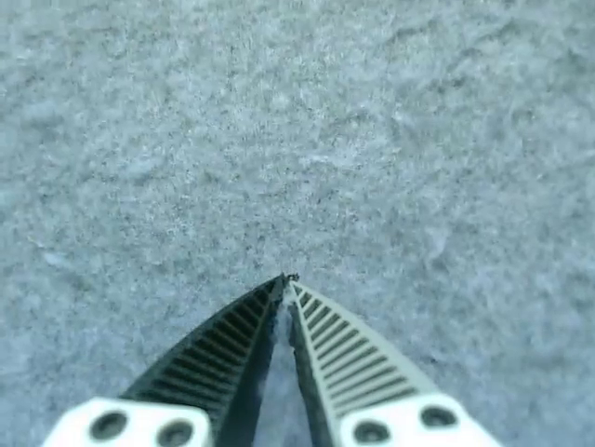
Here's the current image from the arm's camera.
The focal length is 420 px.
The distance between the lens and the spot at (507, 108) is 14 cm.
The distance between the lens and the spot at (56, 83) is 16 cm.
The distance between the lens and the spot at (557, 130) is 14 cm.
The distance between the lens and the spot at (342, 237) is 14 cm.
